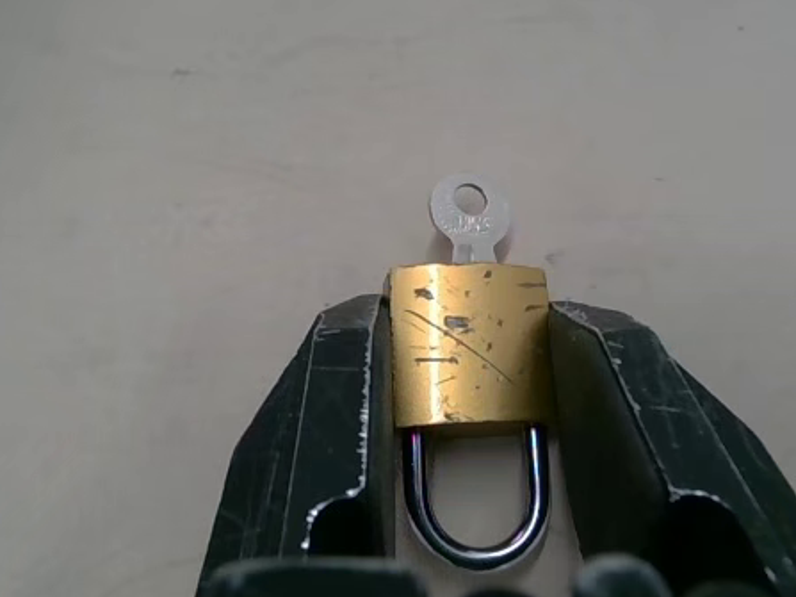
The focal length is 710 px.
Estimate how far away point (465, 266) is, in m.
0.102
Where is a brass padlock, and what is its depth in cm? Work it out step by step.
Pixel: (471, 316)
Endpoints: (463, 175), (480, 568)
Size in the image = sqrt((480 - 463)^2 + (568 - 175)^2) = 393 px
Actual size ≈ 5.8 cm
Depth = focal length * actual size / size in the image = 710 * 5.8 / 393 = 10.5 cm
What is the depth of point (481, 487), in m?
0.098
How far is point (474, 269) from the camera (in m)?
0.102
